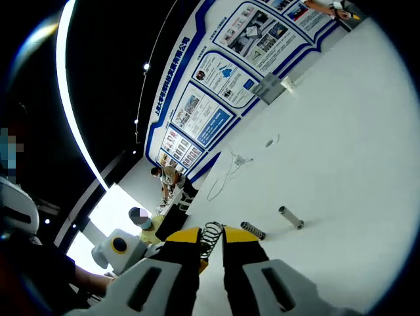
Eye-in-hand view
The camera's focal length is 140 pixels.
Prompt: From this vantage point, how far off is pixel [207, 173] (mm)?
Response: 3898 millimetres

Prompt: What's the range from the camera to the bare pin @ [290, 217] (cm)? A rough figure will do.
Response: 16 centimetres

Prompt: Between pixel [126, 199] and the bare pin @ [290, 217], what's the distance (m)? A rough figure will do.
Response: 4.89 metres

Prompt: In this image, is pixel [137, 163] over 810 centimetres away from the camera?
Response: no

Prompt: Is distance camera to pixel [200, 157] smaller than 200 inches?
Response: yes

